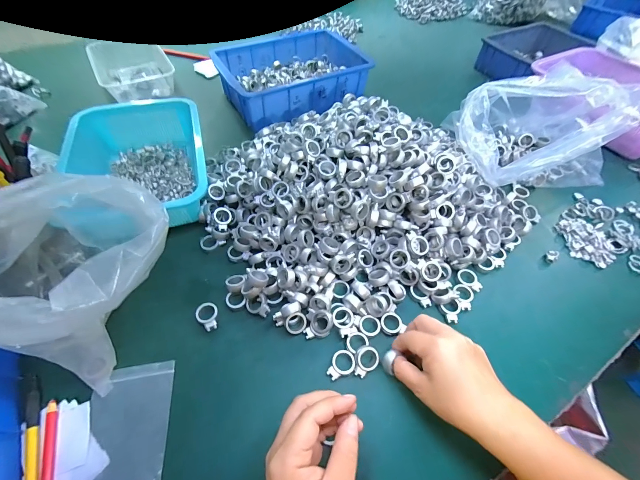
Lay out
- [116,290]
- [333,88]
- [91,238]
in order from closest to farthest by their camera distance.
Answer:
[116,290], [91,238], [333,88]

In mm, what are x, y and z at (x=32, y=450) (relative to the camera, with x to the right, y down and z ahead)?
(-278, 203, 280)

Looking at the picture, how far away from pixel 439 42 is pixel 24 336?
3.691 ft

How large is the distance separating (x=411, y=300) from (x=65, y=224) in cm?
42.3

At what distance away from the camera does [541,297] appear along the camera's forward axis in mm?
392

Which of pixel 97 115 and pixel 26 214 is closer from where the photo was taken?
pixel 26 214

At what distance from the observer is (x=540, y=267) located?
0.424 meters

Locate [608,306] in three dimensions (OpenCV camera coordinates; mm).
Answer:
(392, 90, 393)

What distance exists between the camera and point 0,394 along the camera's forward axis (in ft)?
0.924

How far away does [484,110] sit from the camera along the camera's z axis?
0.432 meters

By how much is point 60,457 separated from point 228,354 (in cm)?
17.3

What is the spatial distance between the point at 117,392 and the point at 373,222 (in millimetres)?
355

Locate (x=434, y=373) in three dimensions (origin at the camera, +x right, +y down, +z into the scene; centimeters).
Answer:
(10.6, 12.3, 26.8)

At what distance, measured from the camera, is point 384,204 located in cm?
40.6

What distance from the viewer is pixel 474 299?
38.1 cm

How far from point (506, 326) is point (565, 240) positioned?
0.203m

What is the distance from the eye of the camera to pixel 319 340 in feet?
1.147

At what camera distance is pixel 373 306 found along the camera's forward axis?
1.192ft

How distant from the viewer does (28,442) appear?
28.3 cm

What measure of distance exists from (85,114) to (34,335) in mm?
394

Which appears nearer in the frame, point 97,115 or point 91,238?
point 91,238

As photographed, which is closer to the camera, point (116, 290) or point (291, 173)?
point (116, 290)

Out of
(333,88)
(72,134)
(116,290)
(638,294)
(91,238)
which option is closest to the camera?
(116,290)
